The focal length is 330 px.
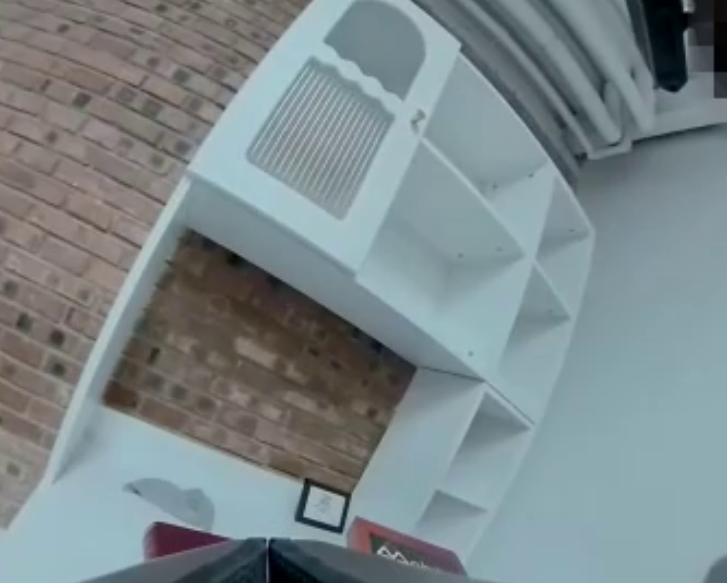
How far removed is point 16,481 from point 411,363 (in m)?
1.10

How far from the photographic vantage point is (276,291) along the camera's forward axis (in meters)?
0.81

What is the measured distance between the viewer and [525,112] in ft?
4.93

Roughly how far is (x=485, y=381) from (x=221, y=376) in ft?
2.02

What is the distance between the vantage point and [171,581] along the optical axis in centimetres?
5.0

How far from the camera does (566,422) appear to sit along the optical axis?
109.8 centimetres

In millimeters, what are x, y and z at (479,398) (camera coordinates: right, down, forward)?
(267, 227, 731)

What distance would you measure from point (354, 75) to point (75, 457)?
2.796ft

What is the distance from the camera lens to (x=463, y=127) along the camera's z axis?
0.95 metres

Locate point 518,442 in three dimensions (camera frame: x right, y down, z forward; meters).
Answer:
(0.449, 0.388, 0.860)

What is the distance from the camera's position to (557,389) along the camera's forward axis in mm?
1201

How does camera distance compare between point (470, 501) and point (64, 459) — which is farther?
point (470, 501)

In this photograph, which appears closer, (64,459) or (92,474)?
(64,459)

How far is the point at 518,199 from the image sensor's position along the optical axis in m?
0.98

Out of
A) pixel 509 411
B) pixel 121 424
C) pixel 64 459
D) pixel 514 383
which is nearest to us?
pixel 64 459

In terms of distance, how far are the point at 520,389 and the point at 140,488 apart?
1004 mm

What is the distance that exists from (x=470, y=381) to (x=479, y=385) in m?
0.03

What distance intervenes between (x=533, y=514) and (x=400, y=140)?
3.839 ft

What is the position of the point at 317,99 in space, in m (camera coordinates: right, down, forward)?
(-0.061, -0.325, 0.546)

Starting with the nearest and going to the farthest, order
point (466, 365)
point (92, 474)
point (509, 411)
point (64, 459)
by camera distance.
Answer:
point (64, 459) < point (92, 474) < point (466, 365) < point (509, 411)

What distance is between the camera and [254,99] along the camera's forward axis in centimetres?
47.9

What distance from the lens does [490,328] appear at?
0.81m

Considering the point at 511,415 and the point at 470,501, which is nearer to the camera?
the point at 470,501
